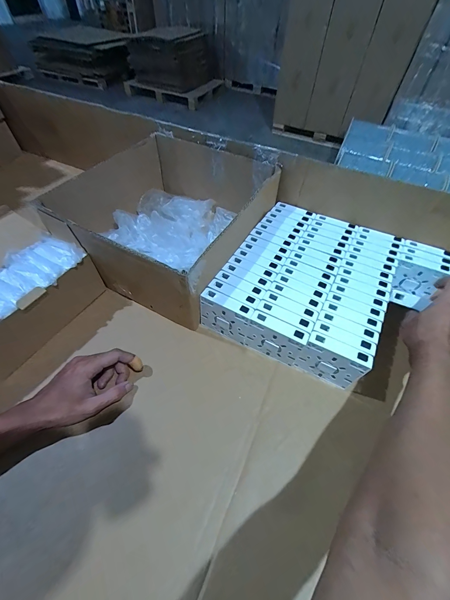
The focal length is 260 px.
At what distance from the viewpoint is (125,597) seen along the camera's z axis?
26.4cm

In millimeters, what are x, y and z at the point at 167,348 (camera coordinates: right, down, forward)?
(-96, 82, 432)

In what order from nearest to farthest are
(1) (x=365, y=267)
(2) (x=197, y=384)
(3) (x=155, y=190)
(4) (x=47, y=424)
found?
(4) (x=47, y=424), (2) (x=197, y=384), (1) (x=365, y=267), (3) (x=155, y=190)

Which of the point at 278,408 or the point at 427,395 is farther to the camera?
the point at 278,408

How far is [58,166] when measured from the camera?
2.411ft

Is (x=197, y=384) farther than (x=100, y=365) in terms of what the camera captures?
Yes

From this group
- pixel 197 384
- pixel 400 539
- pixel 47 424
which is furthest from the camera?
pixel 197 384

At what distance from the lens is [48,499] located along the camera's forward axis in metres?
0.309

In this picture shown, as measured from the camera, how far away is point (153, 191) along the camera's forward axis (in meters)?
0.619

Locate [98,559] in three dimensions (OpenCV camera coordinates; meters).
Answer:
(-0.139, 0.285, 0.280)

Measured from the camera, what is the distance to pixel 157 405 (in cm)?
37.9

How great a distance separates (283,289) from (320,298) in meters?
0.060

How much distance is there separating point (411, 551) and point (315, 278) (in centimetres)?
32.5

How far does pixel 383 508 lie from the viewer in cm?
20.4

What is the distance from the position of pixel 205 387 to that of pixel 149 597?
223 mm

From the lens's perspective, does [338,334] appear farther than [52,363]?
No

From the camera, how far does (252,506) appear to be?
31.0 centimetres

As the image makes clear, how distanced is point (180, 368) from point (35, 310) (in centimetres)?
23.1

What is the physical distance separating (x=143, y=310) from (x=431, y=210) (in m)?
0.537

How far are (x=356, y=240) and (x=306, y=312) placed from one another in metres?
0.208

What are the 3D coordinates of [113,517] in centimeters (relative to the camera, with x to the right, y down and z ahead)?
(-13.2, 25.8, 30.3)

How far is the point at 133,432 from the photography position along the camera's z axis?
355 millimetres

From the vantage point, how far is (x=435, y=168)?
1840 millimetres
